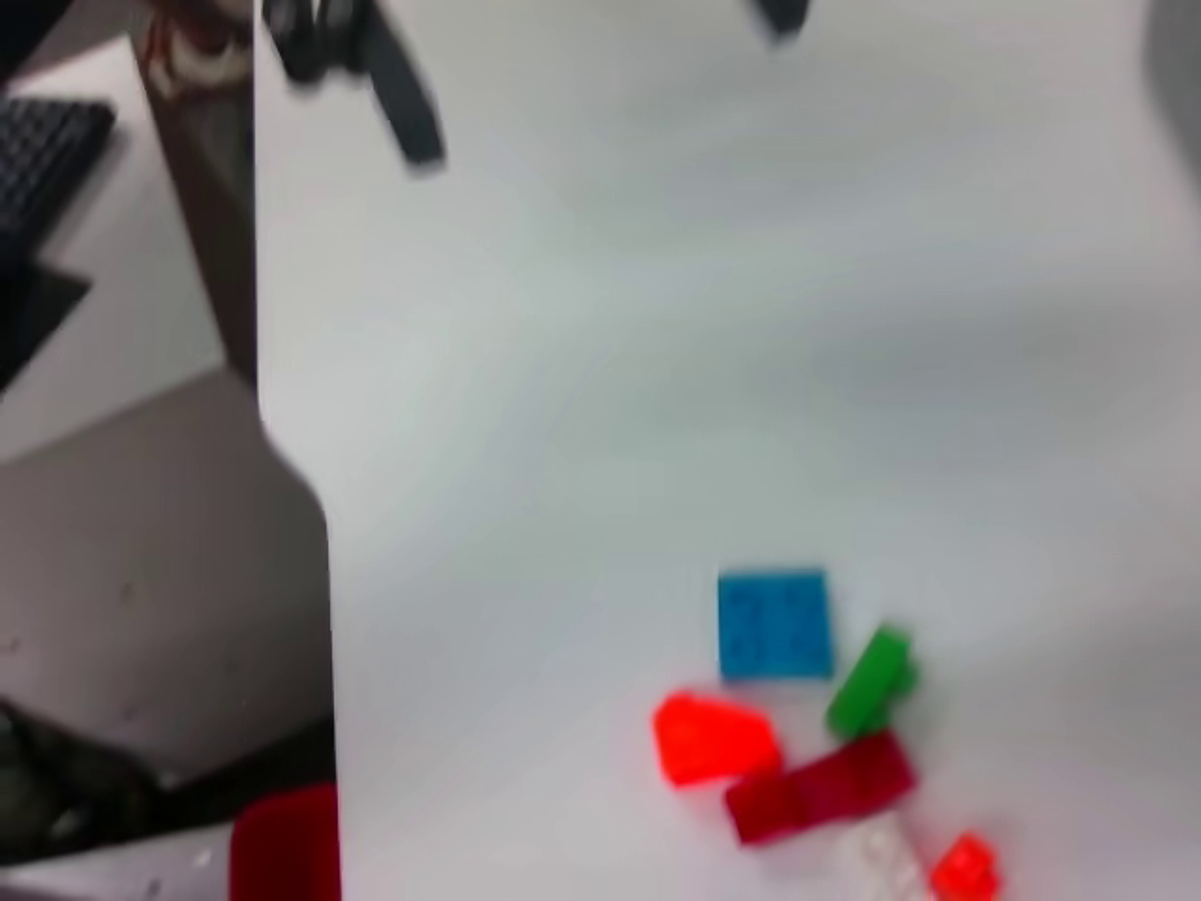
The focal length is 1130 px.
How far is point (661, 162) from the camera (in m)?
0.43
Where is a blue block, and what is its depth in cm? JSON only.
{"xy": [774, 614], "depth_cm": 32.4}
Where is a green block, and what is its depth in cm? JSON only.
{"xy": [882, 676], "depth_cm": 30.6}
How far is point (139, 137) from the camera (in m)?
0.82
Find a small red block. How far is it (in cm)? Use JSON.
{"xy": [710, 740], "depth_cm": 30.7}
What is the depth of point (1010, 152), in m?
0.40
